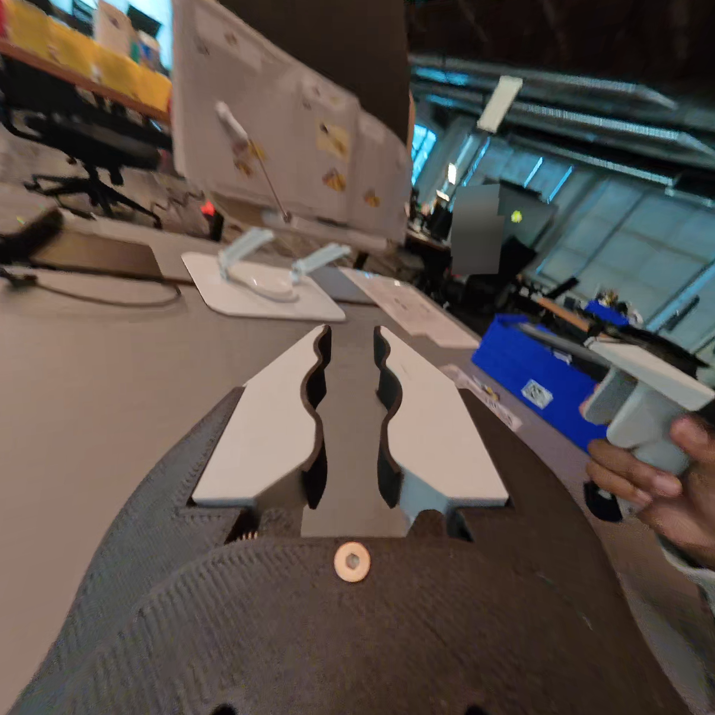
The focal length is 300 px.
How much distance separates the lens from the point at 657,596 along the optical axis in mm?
301

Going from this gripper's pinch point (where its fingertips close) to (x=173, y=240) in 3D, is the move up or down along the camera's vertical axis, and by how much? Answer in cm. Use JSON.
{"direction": "up", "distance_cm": 17.1}

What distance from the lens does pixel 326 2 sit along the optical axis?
0.300m

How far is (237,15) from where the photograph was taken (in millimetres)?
237

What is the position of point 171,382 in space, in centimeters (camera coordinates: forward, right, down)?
(25.7, -15.9, 2.1)

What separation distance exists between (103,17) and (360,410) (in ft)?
6.364

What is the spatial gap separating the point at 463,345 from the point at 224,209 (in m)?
0.544

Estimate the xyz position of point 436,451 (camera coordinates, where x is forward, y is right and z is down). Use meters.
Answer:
(0.074, 0.020, 0.023)

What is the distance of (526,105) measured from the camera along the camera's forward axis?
475.0cm

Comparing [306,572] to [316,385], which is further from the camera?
[316,385]

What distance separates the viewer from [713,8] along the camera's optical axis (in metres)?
2.533

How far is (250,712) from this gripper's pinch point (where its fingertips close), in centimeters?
13.0

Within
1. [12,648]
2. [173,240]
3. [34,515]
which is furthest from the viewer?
[173,240]

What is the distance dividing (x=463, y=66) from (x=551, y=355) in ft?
21.244

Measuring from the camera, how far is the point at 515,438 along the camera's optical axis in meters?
0.078

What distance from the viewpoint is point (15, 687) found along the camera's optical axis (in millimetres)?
114

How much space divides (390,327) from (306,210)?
0.987ft

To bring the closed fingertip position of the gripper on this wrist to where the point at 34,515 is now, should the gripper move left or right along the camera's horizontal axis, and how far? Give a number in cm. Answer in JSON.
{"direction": "left", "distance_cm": 16.6}

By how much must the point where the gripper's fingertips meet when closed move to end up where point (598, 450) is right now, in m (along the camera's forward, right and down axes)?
(0.087, 0.193, 0.089)

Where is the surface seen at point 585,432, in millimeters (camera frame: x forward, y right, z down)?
(489, 371, 122)

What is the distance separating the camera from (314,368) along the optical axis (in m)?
0.103

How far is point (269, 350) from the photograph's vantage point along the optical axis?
1.153 feet

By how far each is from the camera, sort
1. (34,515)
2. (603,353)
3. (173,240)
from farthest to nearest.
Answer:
(173,240), (603,353), (34,515)

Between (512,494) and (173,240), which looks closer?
(512,494)

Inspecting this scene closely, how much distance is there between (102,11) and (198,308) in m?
1.749

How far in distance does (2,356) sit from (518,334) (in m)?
0.630
